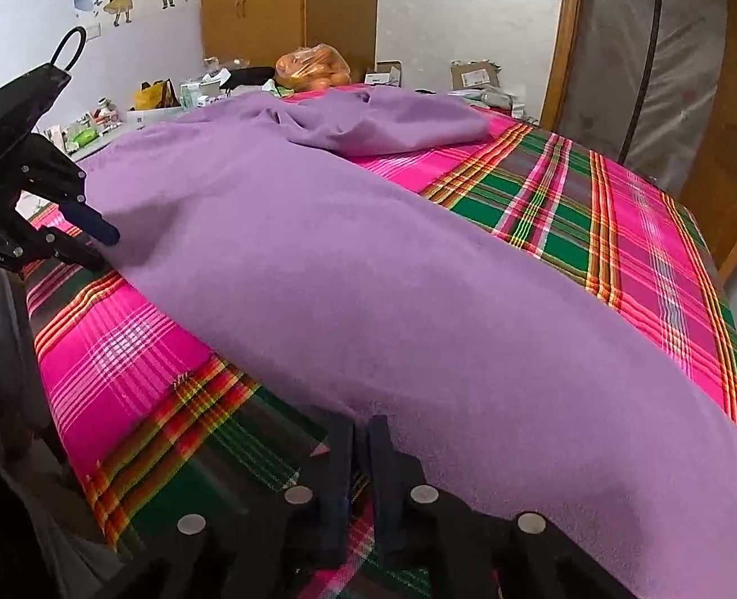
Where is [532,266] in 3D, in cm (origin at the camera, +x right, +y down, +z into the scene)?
(10.2, -2.2, 19.8)

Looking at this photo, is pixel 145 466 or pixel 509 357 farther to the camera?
pixel 509 357

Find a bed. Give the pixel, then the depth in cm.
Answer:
[646, 255], 25.7 cm

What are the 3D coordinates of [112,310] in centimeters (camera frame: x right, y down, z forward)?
(-16.0, 0.2, 17.4)

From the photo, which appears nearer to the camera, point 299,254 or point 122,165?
point 299,254

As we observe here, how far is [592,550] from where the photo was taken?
0.290ft

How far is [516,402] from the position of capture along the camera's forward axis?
0.135m

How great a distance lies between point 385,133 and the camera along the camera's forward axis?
31.9cm

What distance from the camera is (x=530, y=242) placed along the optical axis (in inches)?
9.51

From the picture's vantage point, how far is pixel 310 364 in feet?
0.487

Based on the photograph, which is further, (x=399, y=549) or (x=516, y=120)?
(x=516, y=120)

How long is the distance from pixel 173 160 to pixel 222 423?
308mm

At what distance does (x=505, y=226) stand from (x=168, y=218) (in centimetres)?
26.2

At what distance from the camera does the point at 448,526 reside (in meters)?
0.063

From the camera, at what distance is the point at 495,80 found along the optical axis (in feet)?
4.316

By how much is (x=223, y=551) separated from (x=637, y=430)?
179 mm

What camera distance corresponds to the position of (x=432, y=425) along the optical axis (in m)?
0.129

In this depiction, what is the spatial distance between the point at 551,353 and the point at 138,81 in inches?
84.80
